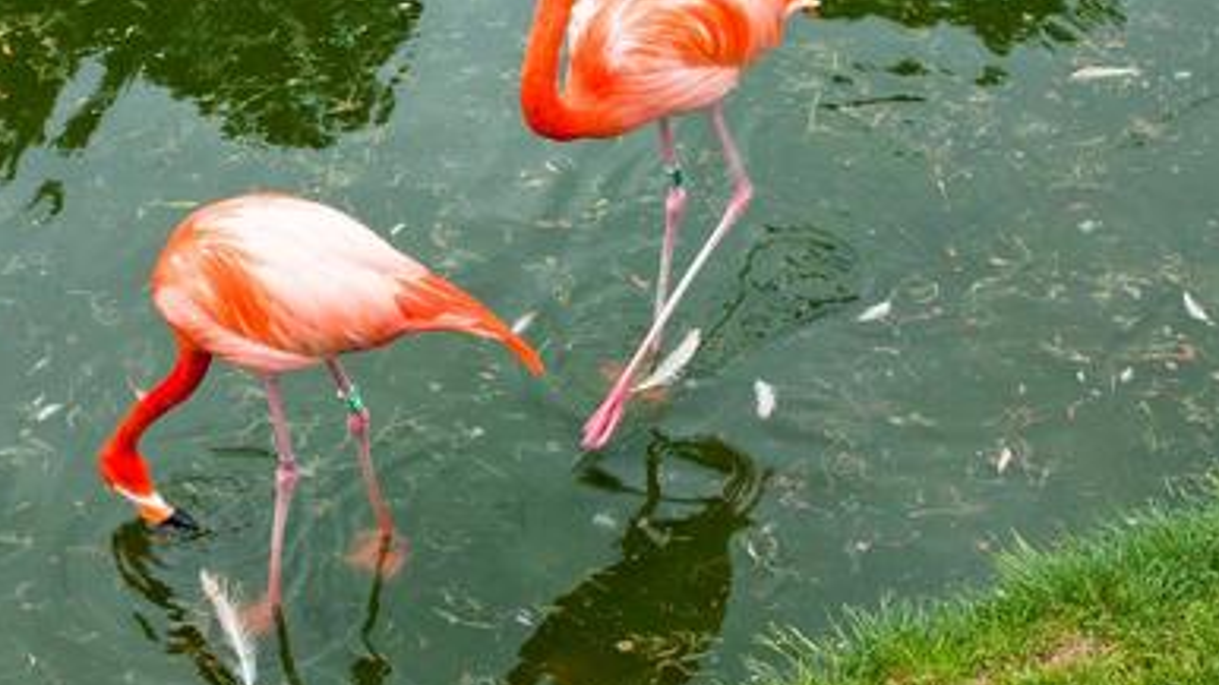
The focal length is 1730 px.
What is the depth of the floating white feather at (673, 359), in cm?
486.7
